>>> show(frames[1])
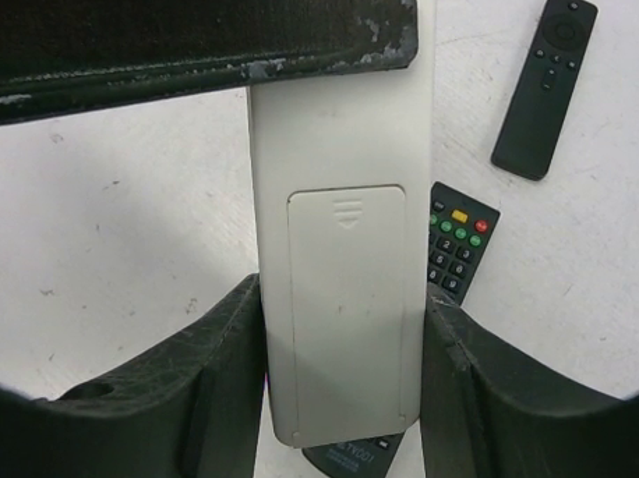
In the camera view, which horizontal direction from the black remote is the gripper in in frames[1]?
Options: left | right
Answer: left
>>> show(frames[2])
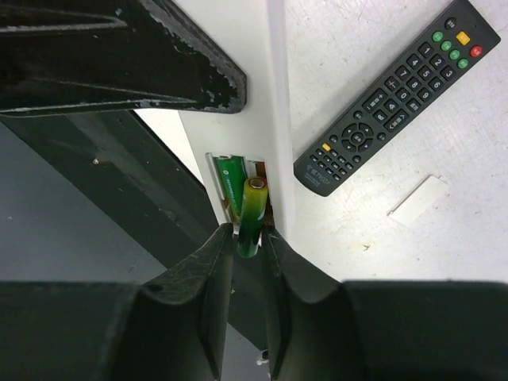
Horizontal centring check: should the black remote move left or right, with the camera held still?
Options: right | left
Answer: left
